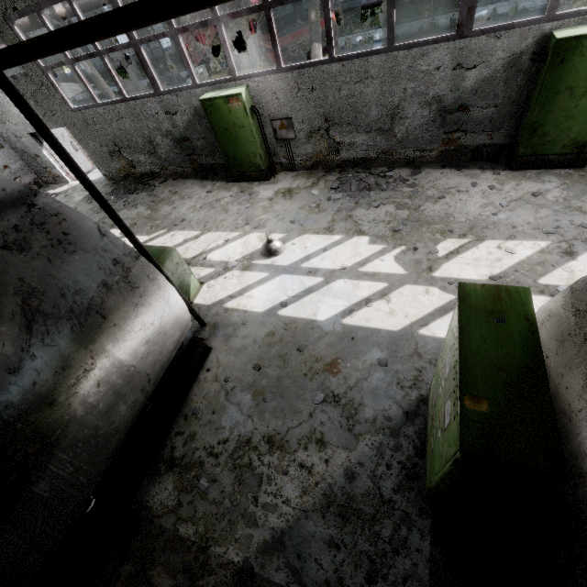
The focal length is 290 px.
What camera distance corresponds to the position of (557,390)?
2018mm

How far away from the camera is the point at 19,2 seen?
311 inches

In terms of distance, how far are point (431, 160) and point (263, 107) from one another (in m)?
4.81

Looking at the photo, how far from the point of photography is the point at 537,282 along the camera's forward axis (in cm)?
502

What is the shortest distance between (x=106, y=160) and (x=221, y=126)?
20.0ft

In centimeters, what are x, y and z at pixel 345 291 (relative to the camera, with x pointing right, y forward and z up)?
(103, 585, 5)

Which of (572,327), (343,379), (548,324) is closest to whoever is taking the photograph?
(572,327)

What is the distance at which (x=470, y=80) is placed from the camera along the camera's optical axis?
635cm

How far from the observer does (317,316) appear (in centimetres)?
561

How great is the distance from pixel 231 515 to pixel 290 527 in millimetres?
815

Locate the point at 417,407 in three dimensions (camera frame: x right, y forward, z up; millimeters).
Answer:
(1785, 4215, -1640)

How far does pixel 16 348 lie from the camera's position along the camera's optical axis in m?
2.72

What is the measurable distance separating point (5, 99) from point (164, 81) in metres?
14.3

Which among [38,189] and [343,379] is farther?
[38,189]

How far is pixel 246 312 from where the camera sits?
6086mm

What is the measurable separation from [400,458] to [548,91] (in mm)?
7365

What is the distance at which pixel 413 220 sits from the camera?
6.70m

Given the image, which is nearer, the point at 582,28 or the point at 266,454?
the point at 266,454

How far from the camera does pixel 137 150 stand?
1067 cm

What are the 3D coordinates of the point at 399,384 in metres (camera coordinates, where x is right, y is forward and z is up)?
(1.61, 4.47, -1.39)

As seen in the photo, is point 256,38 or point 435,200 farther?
point 256,38

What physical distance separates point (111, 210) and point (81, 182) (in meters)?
0.46

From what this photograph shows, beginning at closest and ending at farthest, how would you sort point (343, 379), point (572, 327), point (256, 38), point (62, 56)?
point (572, 327), point (343, 379), point (256, 38), point (62, 56)
